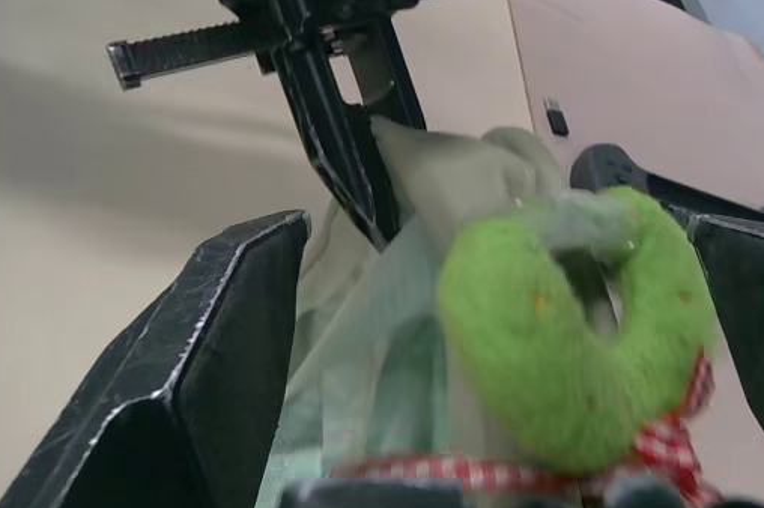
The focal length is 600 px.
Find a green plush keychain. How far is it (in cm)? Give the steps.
Position in the image: (575, 394)
Edges: (540, 203), (625, 454)
Size in pixels = √((625 − 540)² + (454 − 203)²) = 265 px
True size ≈ 4.3 cm
Depth = focal length × true size ÷ size in pixels = 600 × 4.3 ÷ 265 = 9.7 cm
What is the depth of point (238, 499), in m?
0.068
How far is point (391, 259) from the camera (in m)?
0.155
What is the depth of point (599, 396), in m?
0.094
